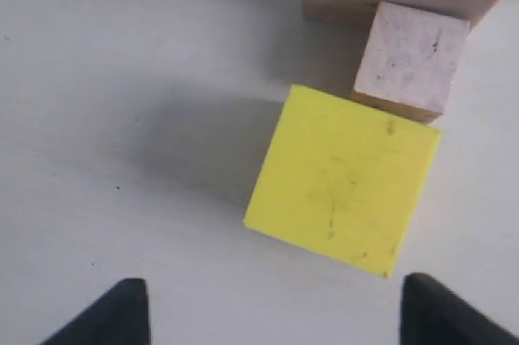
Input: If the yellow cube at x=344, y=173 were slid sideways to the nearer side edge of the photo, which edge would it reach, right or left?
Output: right
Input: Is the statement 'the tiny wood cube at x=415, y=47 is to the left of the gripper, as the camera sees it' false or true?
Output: false
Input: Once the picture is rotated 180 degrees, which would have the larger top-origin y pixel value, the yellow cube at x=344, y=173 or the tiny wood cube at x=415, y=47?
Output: the tiny wood cube
